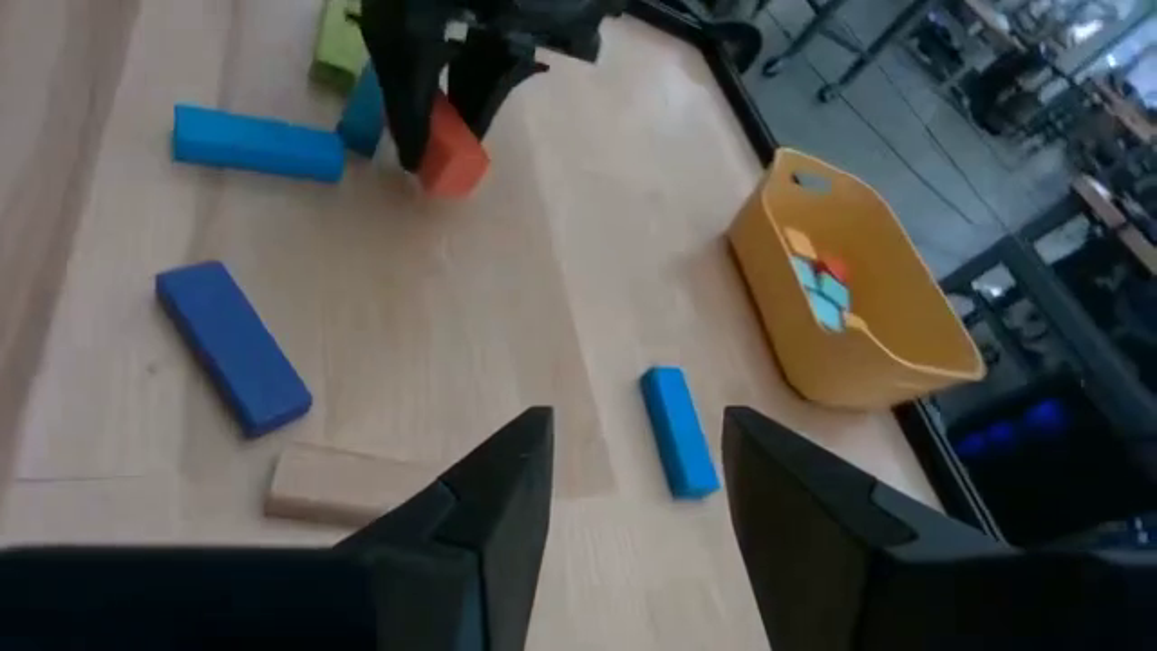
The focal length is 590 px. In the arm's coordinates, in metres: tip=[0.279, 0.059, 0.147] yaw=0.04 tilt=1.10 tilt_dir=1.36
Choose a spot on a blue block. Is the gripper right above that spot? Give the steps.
Blue block: pixel (259, 382)
Spot straight below the gripper: (424, 621)
Offset right in the picture ~ -0.083 m
Offset up in the picture ~ 0.074 m
Picture right, in the arm's axes = (cos(yaw), sin(yaw)) = (cos(0.04), sin(0.04)) = (0.999, 0.040)
Picture up, in the arm's axes = (-sin(yaw), cos(yaw)) = (-0.040, 0.999)
Move = offset right * picture right + offset up * picture up = -0.083 * (0.999, 0.040) + 0.074 * (-0.040, 0.999) = (-0.086, 0.071) m
Goal = tip + move = (0.279, 0.059) + (-0.086, 0.071) = (0.193, 0.130) m
Distance to move = sqrt((-0.086)**2 + 0.071**2) = 0.112 m
Lined up (within 0.02 m)? 0.112 >= 0.02, so no
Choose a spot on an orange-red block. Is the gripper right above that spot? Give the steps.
Orange-red block: pixel (456, 161)
Spot straight below the gripper: (424, 621)
Offset right in the picture ~ -0.031 m (measured in the arm's xy plane; from this camera angle, the point appears right of the landing spot)
Offset up in the picture ~ 0.206 m
Picture right, in the arm's axes = (cos(yaw), sin(yaw)) = (cos(0.04), sin(0.04)) = (0.999, 0.040)
Picture up, in the arm's axes = (-sin(yaw), cos(yaw)) = (-0.040, 0.999)
Move = offset right * picture right + offset up * picture up = -0.031 * (0.999, 0.040) + 0.206 * (-0.040, 0.999) = (-0.039, 0.205) m
Goal = tip + move = (0.279, 0.059) + (-0.039, 0.205) = (0.240, 0.264) m
Distance to move = sqrt((-0.039)**2 + 0.205**2) = 0.209 m
Lined up (within 0.02 m)? 0.209 >= 0.02, so no
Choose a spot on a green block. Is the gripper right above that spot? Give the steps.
Green block: pixel (338, 51)
Spot straight below the gripper: (424, 621)
Offset right in the picture ~ -0.112 m
Offset up in the picture ~ 0.308 m
Picture right, in the arm's axes = (cos(yaw), sin(yaw)) = (cos(0.04), sin(0.04)) = (0.999, 0.040)
Picture up, in the arm's axes = (-sin(yaw), cos(yaw)) = (-0.040, 0.999)
Move = offset right * picture right + offset up * picture up = -0.112 * (0.999, 0.040) + 0.308 * (-0.040, 0.999) = (-0.124, 0.303) m
Goal = tip + move = (0.279, 0.059) + (-0.124, 0.303) = (0.155, 0.362) m
Distance to move = sqrt((-0.124)**2 + 0.303**2) = 0.327 m
Lined up (within 0.02 m)? 0.327 >= 0.02, so no
